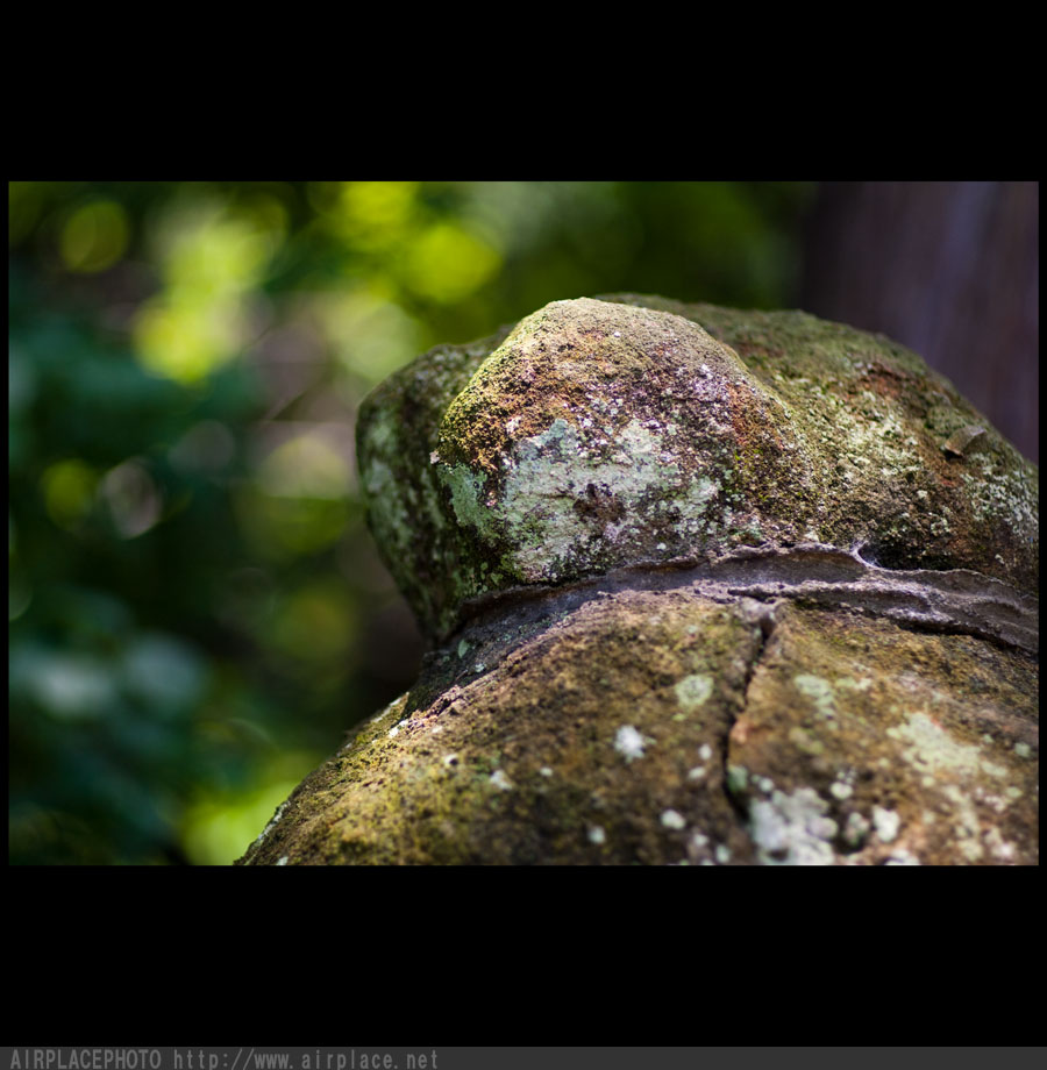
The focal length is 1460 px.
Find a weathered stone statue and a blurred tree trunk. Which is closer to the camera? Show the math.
Weathered stone statue: pixel (690, 603), depth ≈ 48.7 cm
Blurred tree trunk: pixel (940, 283), depth ≈ 118.0 cm
Comparison: 48.7 < 118.0
Answer: weathered stone statue
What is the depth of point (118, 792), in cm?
98.9
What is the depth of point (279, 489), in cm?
138.1
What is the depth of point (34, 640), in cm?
98.4
